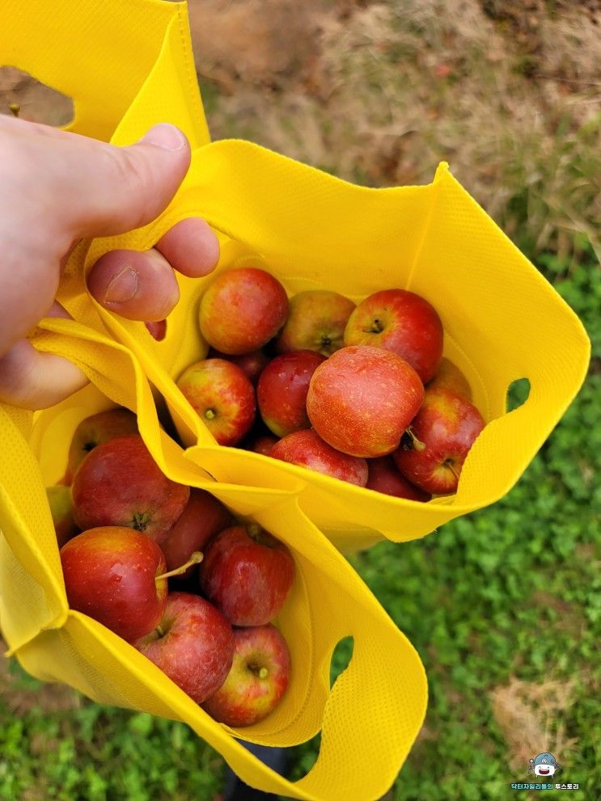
I'm wondering whether the red apple at (126, 490) is less wide than 2 in.
(A) Yes
(B) No
-> B
What's the minimum gripper opening that fits around the apple with stem at (116, 579)?
(A) 1.7 in
(B) 2.6 in
-> B
Tell me the distance between the apple with stem at (116, 579) and the red apple at (126, 490).
(A) 21.1 in
(B) 2.8 in
(C) 10.8 in
(D) 5.5 in
-> B
